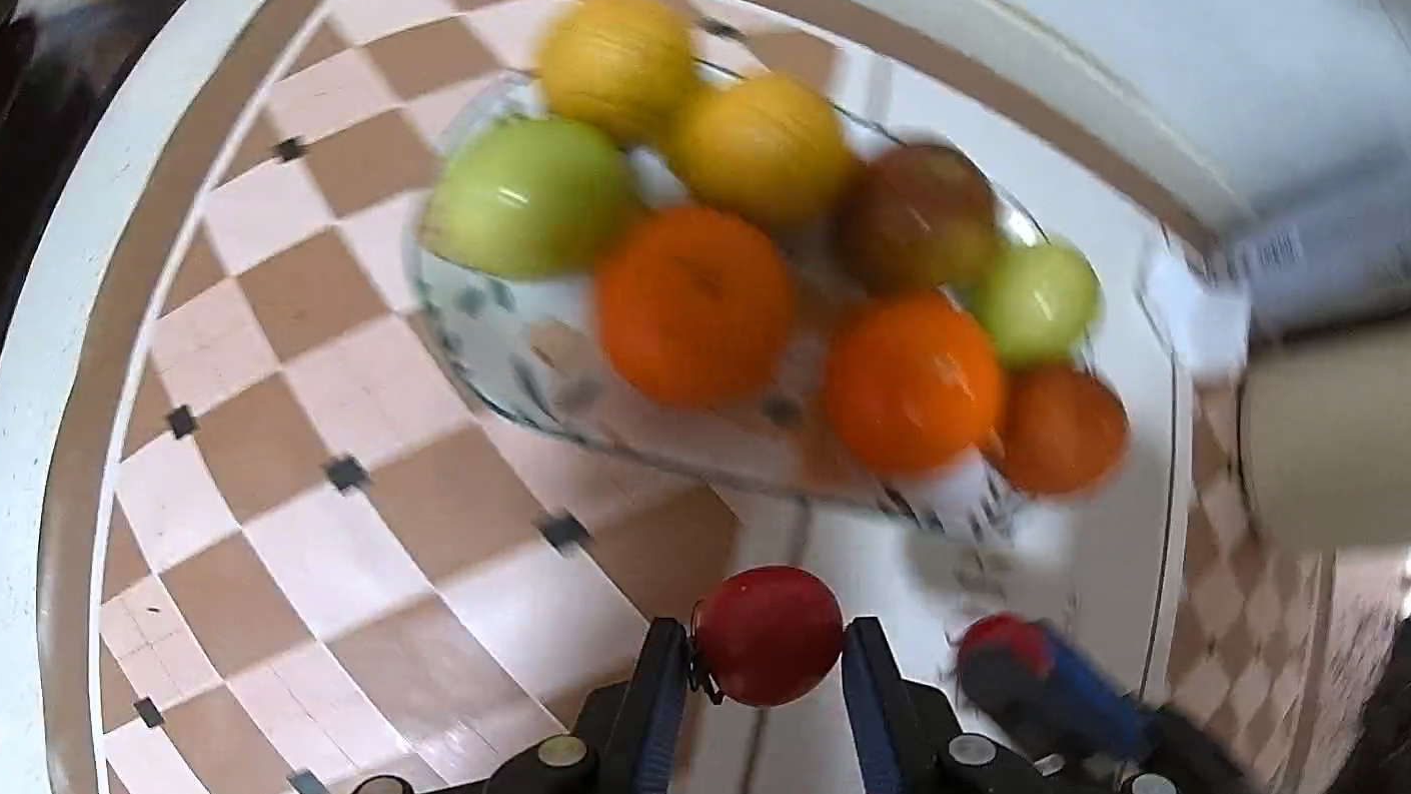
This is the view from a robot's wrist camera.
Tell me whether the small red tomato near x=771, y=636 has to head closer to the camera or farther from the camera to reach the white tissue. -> farther
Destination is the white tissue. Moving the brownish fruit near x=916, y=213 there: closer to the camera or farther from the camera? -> farther
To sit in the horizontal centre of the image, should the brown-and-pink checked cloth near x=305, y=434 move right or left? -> right
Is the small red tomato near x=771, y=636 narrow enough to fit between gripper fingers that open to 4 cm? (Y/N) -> Y
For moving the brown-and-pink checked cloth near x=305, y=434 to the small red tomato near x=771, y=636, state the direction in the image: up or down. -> down
